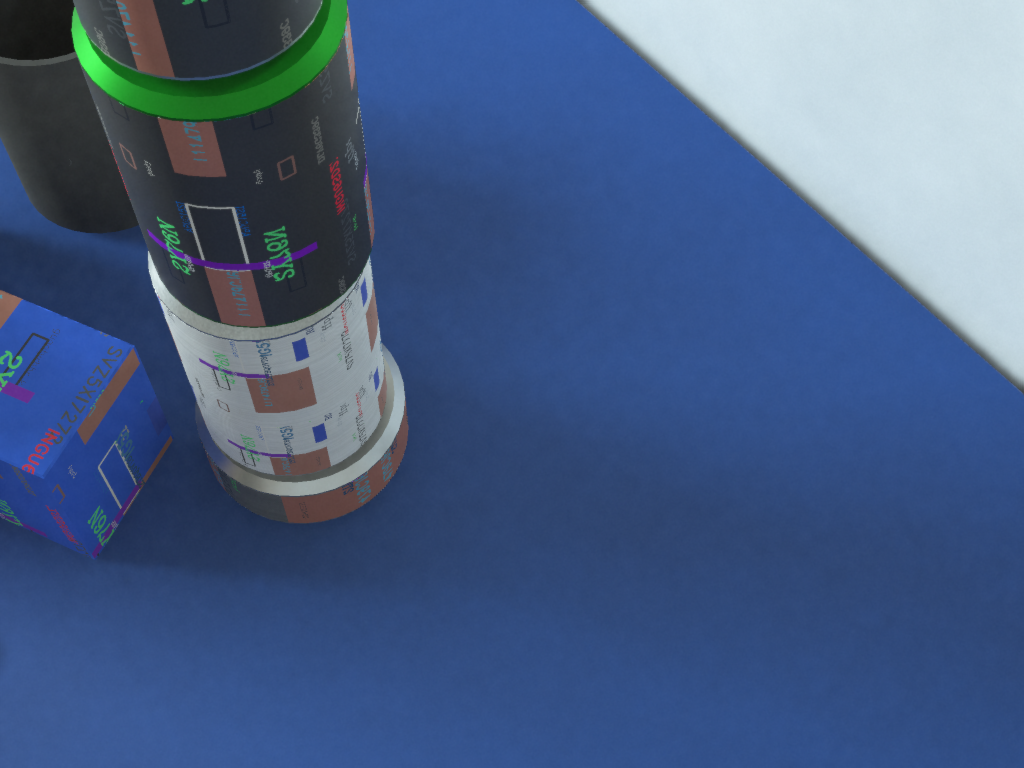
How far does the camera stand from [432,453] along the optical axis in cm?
59.7

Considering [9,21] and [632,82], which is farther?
[632,82]

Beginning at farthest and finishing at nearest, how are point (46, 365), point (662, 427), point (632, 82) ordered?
point (632, 82) > point (662, 427) > point (46, 365)

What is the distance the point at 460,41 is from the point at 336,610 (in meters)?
0.306

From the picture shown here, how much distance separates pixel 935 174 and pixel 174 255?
0.329m

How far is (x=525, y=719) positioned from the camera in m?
0.542

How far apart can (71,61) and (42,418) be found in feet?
0.478

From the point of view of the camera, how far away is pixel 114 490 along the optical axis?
0.563 meters

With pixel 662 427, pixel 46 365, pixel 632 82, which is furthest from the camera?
pixel 632 82

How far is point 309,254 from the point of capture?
1.403 feet

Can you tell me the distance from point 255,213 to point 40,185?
267 mm

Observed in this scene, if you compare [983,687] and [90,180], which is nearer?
[983,687]

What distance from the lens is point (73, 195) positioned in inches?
24.64

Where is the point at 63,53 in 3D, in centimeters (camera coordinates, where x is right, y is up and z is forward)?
(-20.8, 15.3, 65.2)

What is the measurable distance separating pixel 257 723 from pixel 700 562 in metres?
0.187

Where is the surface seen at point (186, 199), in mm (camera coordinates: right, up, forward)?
(-91, 52, 395)

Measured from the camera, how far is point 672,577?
1.873 ft

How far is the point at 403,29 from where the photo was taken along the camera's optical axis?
715mm

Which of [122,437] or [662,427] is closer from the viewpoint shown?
[122,437]

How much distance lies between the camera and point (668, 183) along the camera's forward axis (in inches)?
26.35

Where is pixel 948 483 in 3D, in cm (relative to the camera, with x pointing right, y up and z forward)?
(18.4, -4.2, 59.3)

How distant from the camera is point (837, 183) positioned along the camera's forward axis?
0.651m
